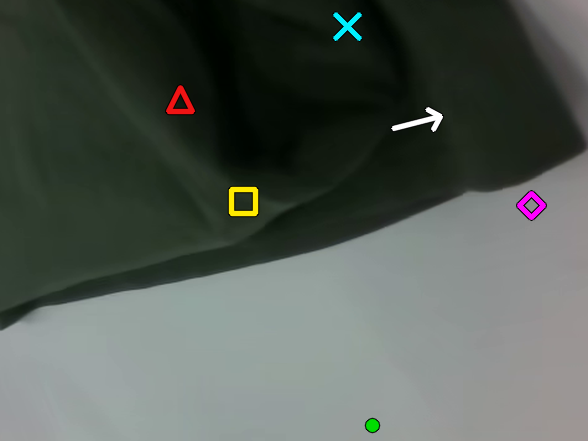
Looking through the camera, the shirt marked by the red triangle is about 213 millimetres away.
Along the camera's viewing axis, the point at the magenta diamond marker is 216 millimetres out.
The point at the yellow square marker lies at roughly 220 millimetres from the camera.
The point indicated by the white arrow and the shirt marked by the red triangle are 72 millimetres apart.
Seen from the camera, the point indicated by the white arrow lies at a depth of 202 millimetres.
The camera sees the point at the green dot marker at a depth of 310 millimetres.
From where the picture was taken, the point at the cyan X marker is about 199 millimetres away.
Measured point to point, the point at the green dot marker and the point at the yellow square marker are 136 millimetres apart.
